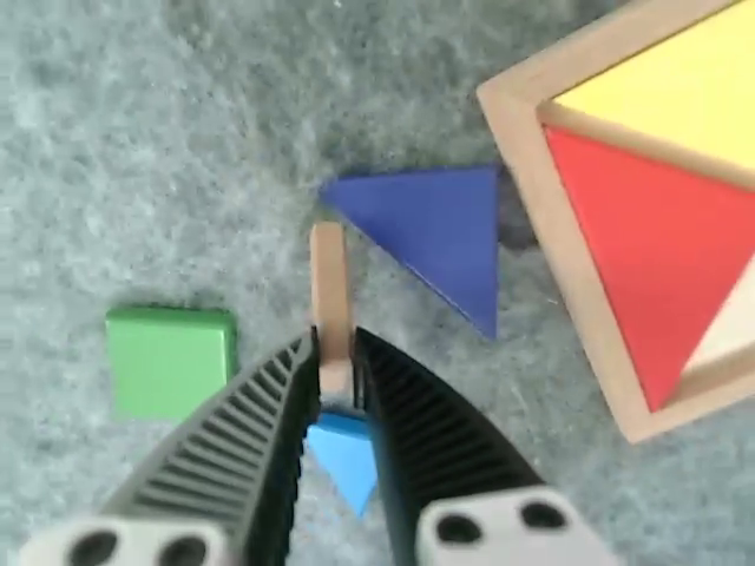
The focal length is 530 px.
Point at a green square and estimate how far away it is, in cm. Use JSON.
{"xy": [171, 356], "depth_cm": 14.5}
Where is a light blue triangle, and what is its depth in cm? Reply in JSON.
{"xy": [339, 439], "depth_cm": 15.7}
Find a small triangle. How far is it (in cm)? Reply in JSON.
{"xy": [433, 218], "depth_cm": 12.5}
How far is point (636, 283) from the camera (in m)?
0.14
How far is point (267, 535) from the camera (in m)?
0.08
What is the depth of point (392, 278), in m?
0.14
